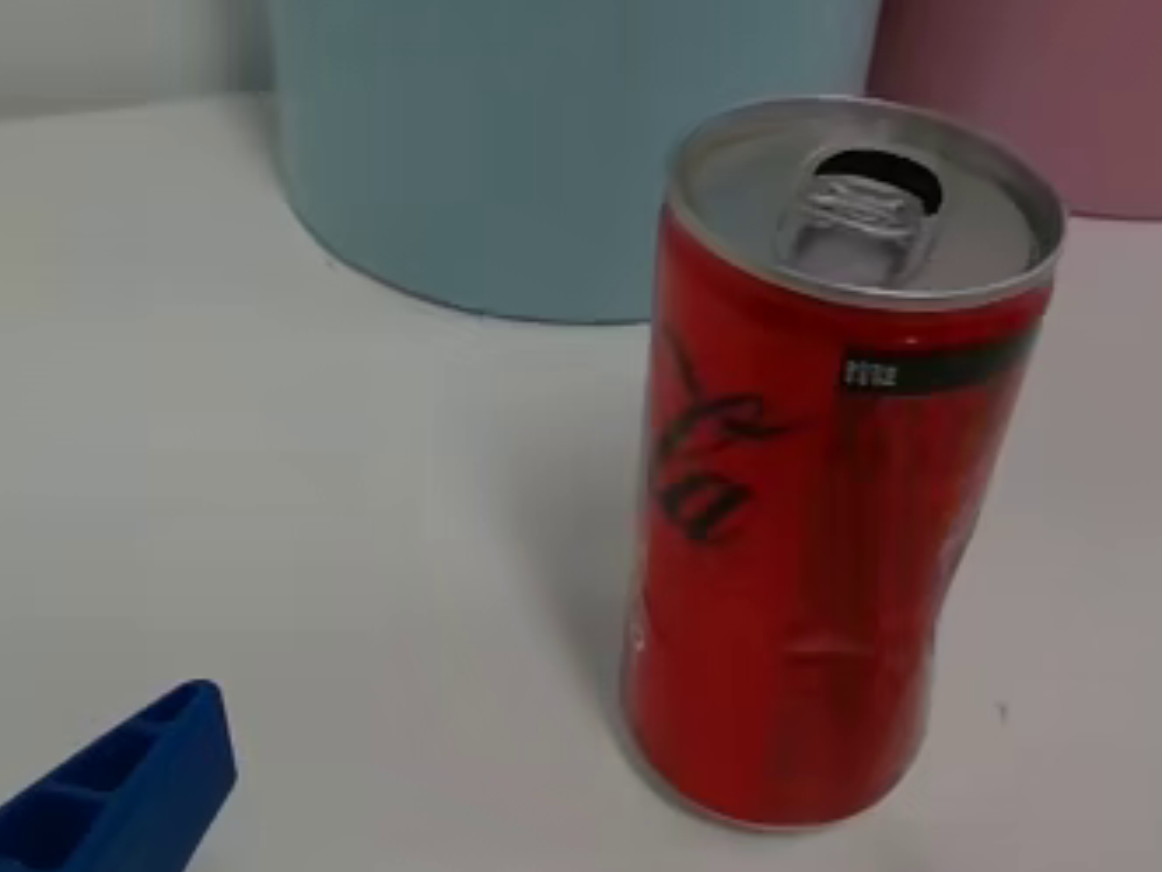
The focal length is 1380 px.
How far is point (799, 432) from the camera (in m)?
0.17
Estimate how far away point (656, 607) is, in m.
0.20
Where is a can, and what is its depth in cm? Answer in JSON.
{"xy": [827, 460], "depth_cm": 16.7}
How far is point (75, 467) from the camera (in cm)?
26.5
